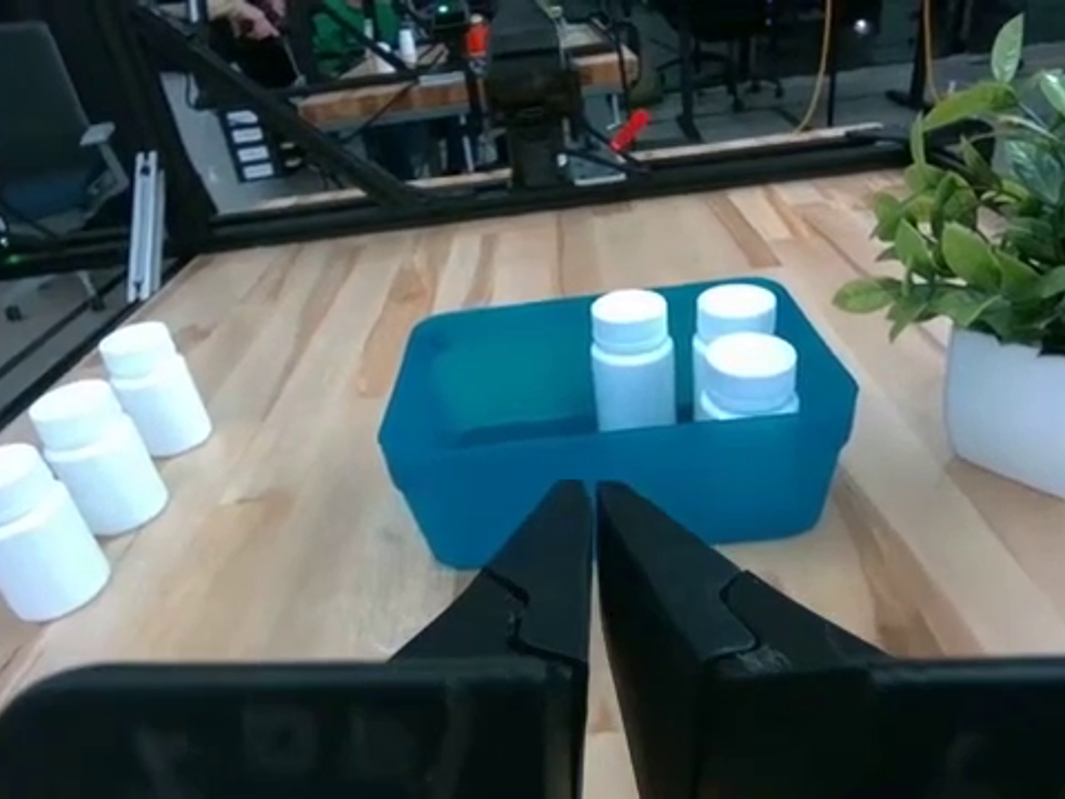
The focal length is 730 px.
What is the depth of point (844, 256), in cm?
54.7
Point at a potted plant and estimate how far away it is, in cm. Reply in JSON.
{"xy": [1061, 240], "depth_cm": 25.8}
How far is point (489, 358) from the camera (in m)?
0.389
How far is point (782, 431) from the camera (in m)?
0.275
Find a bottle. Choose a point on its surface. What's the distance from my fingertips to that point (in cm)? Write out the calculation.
Where the fingertips would meet: at (607, 519), depth ≈ 10.9 cm
Bottle: at (633, 347), depth ≈ 34.5 cm
Forward = object depth - fingertip depth = 34.5 - 10.9 = 23.6 cm
Right of the fingertips ≈ 3.5 cm
Down from the fingertips ≈ -4.2 cm
Distance = sqrt(forward^2 + right^2 + down^2) = sqrt(23.6^2 + 3.5^2 + (-4.2)^2) = 24.2 cm
